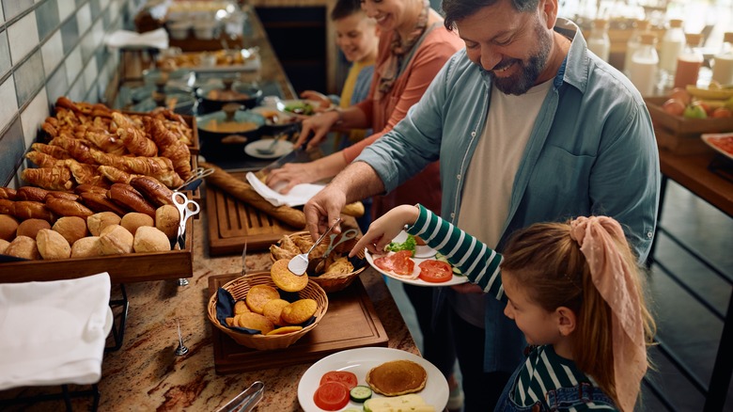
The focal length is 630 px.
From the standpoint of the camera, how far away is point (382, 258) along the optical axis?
1.65m

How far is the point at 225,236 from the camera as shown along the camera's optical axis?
6.26 feet

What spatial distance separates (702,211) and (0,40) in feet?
16.4

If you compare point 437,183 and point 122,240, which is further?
point 437,183

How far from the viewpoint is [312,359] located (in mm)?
1399

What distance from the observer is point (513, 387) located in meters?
1.45

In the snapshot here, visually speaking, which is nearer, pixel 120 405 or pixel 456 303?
pixel 120 405

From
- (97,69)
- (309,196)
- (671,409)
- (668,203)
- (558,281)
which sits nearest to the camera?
(558,281)

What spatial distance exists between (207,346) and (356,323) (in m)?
0.35

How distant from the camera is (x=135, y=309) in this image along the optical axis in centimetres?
157

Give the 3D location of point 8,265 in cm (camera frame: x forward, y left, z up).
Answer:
(126, 72, -12)

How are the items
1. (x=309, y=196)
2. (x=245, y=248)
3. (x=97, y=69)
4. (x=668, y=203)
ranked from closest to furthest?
1. (x=245, y=248)
2. (x=309, y=196)
3. (x=97, y=69)
4. (x=668, y=203)

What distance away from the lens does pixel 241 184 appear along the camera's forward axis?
7.08 feet

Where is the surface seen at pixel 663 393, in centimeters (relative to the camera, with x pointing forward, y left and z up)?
(295, -140, -88)

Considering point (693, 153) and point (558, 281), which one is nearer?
point (558, 281)

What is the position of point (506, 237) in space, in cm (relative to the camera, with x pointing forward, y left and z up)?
(170, -38, -9)

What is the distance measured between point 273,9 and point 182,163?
18.1 feet

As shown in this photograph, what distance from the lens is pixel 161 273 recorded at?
135 cm

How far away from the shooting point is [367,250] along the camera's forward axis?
164cm

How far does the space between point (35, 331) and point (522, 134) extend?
121 centimetres

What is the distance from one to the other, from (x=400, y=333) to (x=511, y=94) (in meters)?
0.68

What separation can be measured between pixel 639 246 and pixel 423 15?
4.15ft

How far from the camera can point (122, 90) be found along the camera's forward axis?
11.6 feet
